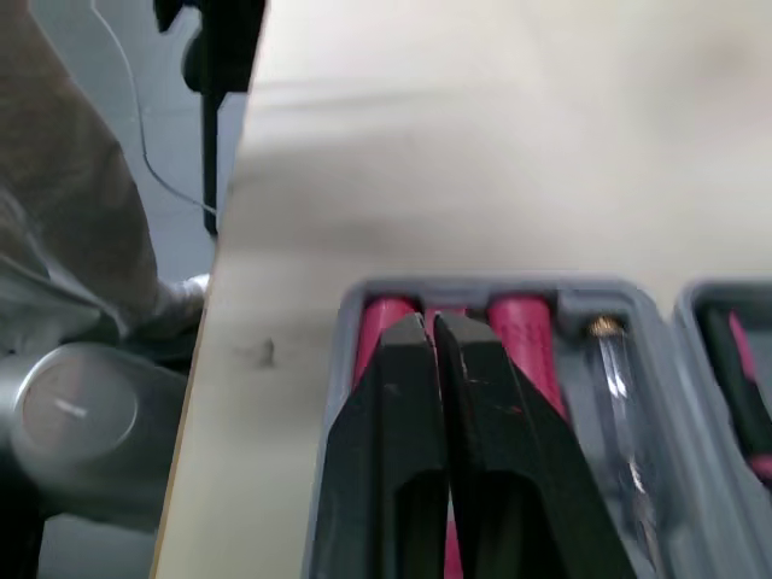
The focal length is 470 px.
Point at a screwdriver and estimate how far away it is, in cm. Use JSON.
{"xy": [609, 350], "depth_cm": 17.0}
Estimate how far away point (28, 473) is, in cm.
24.6
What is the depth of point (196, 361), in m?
0.199
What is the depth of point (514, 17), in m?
0.352
